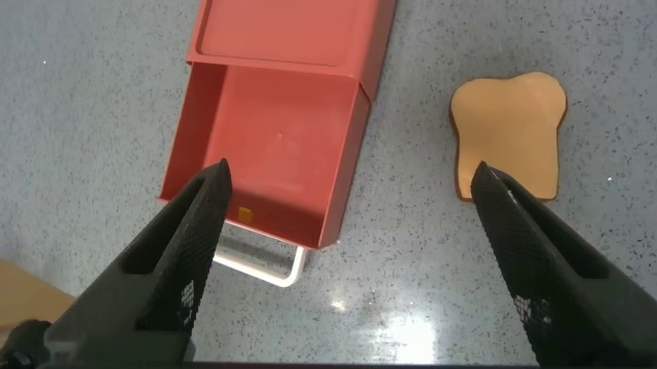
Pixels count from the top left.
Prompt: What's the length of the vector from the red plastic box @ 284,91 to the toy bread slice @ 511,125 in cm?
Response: 24.5

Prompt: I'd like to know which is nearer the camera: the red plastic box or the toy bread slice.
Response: toy bread slice

